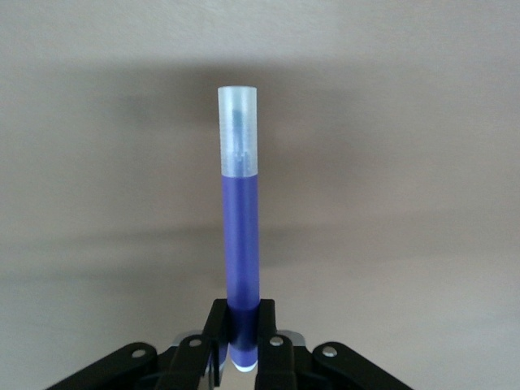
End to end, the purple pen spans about 13 cm.
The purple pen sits 12 cm from the camera.
